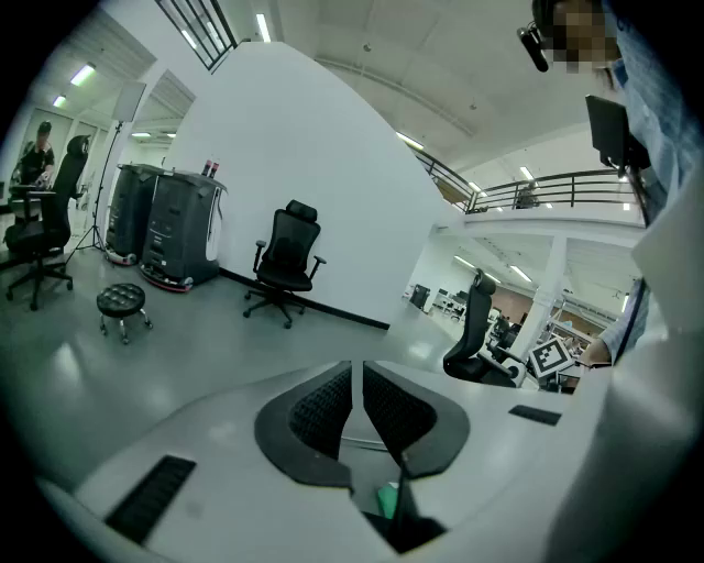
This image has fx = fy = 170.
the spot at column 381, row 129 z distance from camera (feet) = 5
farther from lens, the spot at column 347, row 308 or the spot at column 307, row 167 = spot at column 347, row 308
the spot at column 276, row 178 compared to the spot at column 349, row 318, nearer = spot at column 276, row 178
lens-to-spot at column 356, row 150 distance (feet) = 6
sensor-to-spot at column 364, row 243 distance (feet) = 7
